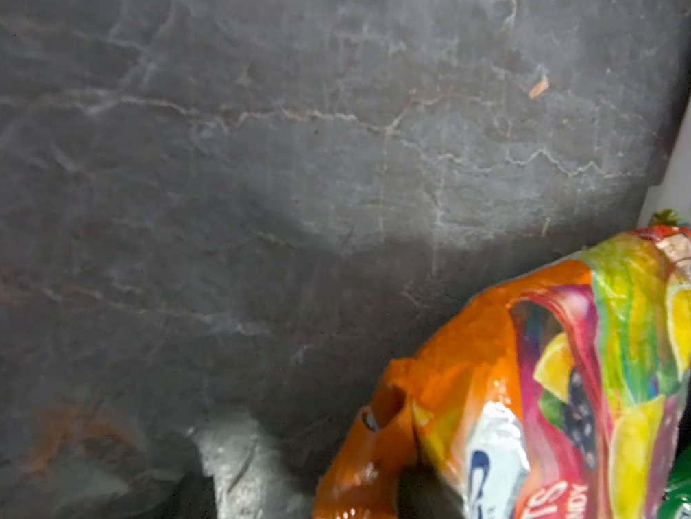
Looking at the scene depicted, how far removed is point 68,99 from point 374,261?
0.235 ft

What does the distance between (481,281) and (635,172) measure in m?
0.082

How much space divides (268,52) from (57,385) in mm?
69

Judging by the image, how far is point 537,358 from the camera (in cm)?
11.2

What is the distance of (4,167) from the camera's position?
2.61 inches

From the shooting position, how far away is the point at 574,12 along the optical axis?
0.139m

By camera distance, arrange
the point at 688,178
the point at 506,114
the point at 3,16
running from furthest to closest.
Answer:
the point at 688,178 → the point at 506,114 → the point at 3,16

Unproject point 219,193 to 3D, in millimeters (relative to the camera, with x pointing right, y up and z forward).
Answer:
(-25, 12, 87)

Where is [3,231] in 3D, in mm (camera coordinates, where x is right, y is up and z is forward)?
(-54, 4, 68)

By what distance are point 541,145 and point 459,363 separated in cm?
7.4

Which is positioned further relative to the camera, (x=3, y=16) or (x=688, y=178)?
(x=688, y=178)

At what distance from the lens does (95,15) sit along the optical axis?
2.74 inches

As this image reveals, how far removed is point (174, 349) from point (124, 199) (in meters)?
0.029

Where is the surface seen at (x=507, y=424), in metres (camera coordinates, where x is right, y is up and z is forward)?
(0.034, -0.032, 0.103)

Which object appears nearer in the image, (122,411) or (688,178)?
(122,411)

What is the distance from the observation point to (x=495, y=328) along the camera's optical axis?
0.110 m

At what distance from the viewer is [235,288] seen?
93 millimetres

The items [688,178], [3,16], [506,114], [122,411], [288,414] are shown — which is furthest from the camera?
[688,178]

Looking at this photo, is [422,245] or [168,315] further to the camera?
[422,245]

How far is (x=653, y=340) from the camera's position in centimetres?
13.9

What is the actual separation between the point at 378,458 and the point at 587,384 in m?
0.061

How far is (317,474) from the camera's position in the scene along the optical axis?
0.377 feet

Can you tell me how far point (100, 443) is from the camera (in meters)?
0.083
